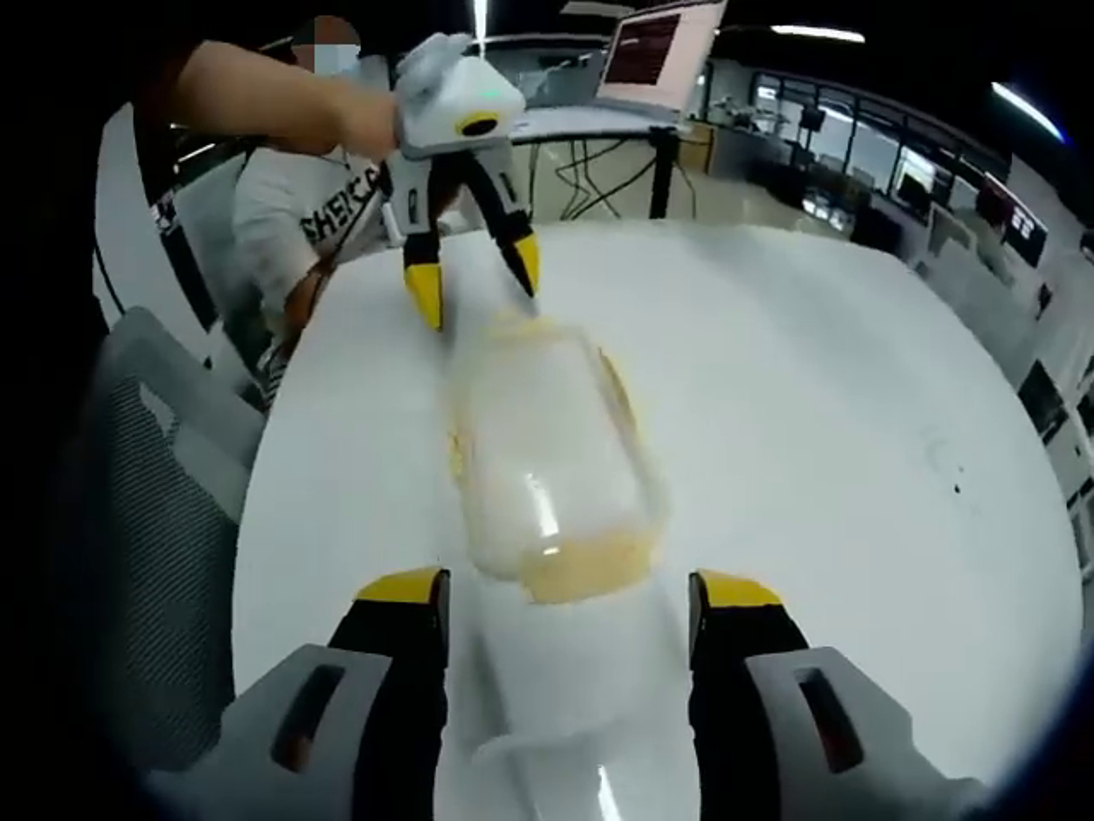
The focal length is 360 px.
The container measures 11.8 cm across.
